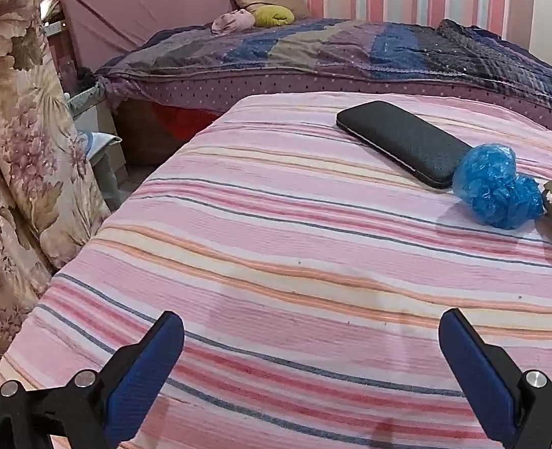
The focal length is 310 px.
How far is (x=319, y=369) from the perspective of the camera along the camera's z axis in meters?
0.139

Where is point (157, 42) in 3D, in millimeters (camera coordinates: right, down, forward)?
(-616, -896, 1294)

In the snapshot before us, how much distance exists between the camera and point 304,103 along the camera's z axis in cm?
40.5

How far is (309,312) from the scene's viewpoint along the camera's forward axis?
16.6cm

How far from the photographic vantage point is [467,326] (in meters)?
0.085

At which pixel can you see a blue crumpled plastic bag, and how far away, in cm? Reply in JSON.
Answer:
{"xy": [494, 192], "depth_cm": 18.7}

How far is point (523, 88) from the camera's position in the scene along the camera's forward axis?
23.45 inches

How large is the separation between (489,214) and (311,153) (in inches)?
6.79

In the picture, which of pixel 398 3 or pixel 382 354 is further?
pixel 398 3

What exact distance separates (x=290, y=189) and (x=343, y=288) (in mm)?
107

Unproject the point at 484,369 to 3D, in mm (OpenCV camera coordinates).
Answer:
(57, 41, 66)

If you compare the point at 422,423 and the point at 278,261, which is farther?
the point at 278,261

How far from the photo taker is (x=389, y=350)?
14.3 centimetres

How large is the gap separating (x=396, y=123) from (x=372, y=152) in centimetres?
5.3

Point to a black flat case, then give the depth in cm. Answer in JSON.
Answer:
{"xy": [405, 145], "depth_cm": 27.9}

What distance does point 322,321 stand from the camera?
161 mm

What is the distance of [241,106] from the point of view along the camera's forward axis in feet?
1.415

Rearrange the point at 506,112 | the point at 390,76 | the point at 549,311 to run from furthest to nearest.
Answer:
the point at 390,76 → the point at 506,112 → the point at 549,311

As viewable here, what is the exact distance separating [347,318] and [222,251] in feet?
0.307
